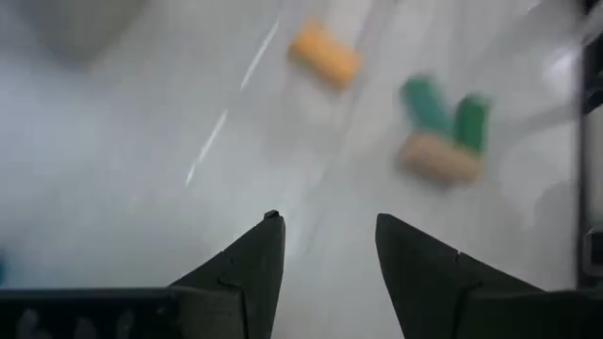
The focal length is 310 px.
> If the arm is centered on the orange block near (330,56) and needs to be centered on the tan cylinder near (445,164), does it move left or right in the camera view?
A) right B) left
A
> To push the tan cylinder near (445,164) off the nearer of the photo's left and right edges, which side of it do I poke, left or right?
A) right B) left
B
